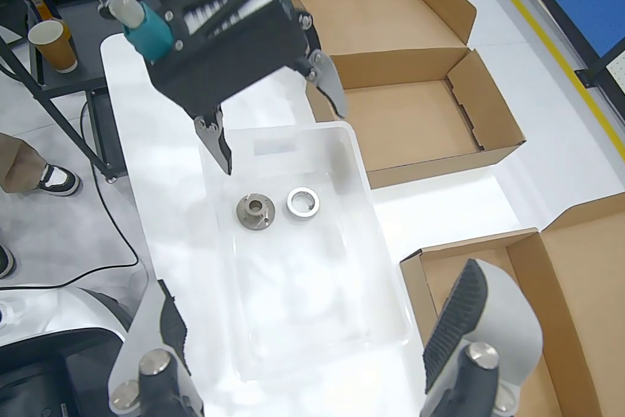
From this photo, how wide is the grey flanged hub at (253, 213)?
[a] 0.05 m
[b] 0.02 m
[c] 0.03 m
[a] 0.05 m

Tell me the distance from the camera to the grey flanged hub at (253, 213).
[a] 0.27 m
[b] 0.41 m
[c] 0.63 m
[b] 0.41 m

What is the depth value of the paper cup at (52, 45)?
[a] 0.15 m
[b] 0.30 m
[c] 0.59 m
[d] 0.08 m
[c] 0.59 m

